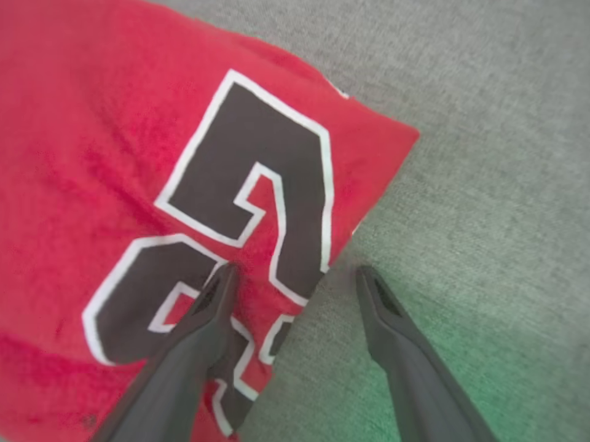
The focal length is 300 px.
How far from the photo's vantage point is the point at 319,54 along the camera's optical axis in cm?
11.0

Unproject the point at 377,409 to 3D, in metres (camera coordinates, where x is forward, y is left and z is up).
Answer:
(0.092, -0.025, -0.058)

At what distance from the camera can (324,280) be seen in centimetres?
9.7

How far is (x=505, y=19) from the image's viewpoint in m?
0.106

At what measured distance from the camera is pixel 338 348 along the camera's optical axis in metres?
0.095

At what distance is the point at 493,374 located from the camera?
0.089 metres

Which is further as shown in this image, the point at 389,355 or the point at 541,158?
the point at 541,158

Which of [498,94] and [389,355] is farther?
[498,94]

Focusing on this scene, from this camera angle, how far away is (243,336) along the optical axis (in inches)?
3.67

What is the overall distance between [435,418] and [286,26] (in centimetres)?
12.8

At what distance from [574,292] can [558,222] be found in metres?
0.022

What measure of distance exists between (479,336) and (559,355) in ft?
0.079

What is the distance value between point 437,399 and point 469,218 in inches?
2.28

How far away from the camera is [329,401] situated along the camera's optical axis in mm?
93

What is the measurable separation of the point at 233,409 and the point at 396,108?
0.110m

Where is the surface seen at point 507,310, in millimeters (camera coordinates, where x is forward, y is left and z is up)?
(91, -64, -27)

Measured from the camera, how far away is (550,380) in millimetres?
87

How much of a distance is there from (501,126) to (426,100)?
1.02 inches

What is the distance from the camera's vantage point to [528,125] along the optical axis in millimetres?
99

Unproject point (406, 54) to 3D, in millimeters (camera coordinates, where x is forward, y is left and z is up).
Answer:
(107, -40, 59)
